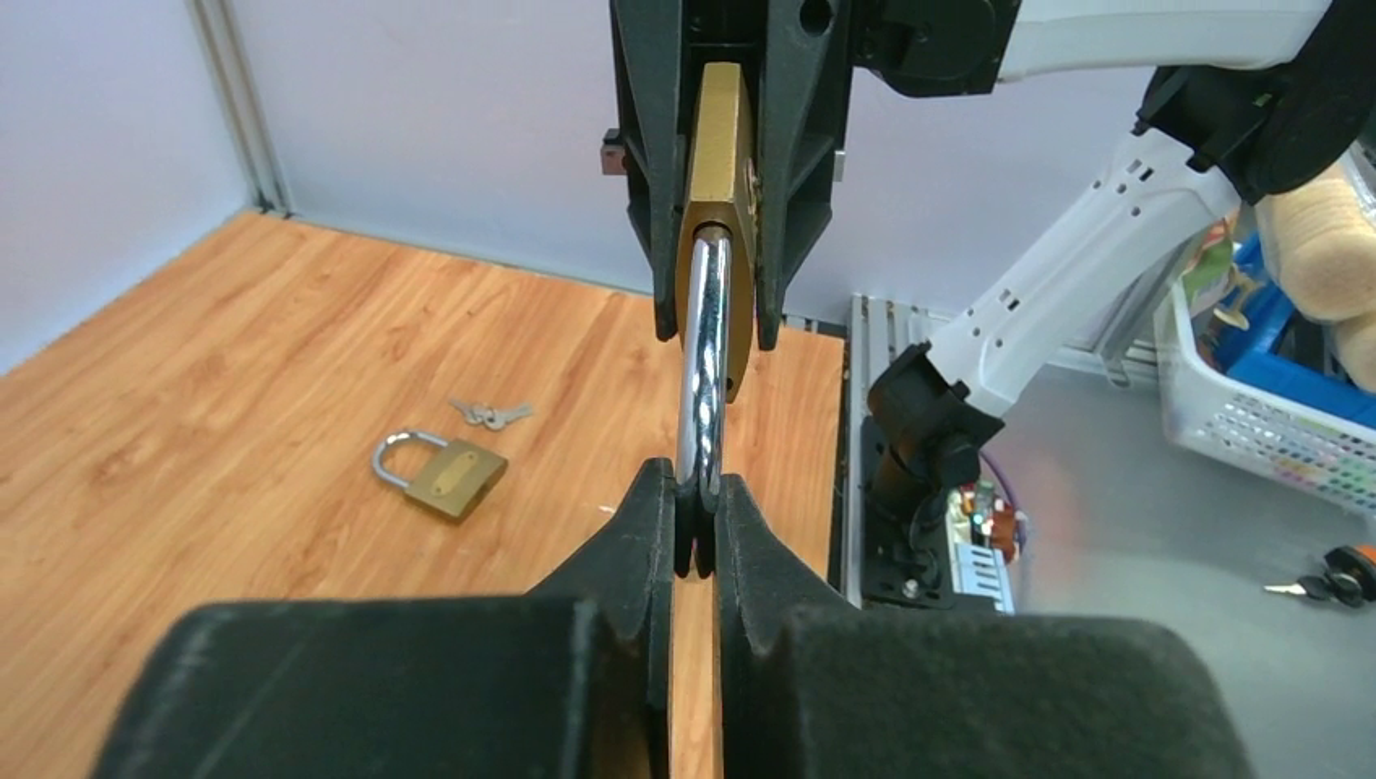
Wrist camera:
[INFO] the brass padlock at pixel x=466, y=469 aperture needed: 2.1 inches
